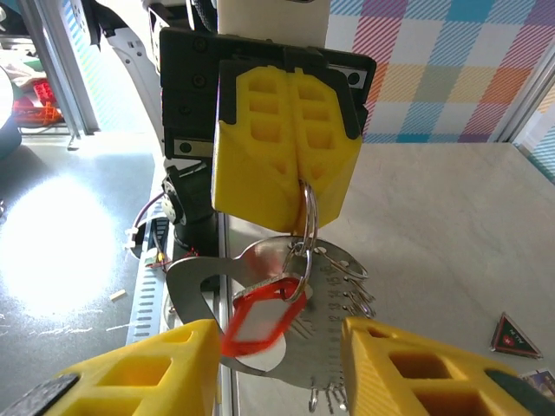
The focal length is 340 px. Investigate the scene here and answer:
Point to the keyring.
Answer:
(309, 217)

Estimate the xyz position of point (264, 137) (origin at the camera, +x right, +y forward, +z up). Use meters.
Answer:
(-0.003, 0.115, 0.024)

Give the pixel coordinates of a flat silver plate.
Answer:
[338, 338]

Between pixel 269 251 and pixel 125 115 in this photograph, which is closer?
pixel 269 251

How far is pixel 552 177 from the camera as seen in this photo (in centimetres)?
76.5

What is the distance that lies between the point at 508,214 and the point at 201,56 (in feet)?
2.322

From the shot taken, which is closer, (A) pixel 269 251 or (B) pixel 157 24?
(A) pixel 269 251

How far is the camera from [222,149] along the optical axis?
0.359 feet

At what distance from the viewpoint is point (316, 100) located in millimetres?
131

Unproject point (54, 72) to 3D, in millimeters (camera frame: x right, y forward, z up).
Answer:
(-404, 621, 253)

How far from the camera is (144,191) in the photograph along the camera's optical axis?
24.26 inches

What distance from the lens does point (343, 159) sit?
0.112 m

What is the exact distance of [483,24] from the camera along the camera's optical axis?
674 mm

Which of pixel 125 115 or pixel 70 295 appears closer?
pixel 70 295

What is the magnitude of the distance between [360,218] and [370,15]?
1.253ft

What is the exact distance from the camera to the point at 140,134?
73.2 centimetres

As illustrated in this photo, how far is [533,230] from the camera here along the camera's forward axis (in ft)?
2.067

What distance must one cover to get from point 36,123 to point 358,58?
80.4 cm

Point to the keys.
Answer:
[260,316]

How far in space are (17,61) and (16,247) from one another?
22.66 inches
